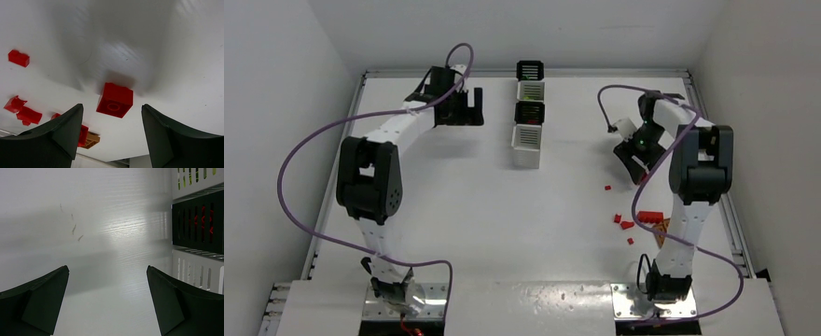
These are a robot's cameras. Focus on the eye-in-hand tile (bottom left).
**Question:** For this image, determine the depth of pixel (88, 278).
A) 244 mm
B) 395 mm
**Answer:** A

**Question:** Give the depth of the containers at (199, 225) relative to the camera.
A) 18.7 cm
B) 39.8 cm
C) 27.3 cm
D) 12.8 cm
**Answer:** A

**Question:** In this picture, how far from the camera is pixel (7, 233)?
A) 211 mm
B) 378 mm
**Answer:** A

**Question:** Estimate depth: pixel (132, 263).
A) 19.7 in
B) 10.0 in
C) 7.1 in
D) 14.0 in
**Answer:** B

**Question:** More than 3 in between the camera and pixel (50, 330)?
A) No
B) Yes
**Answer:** B

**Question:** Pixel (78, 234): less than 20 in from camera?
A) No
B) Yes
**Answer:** B

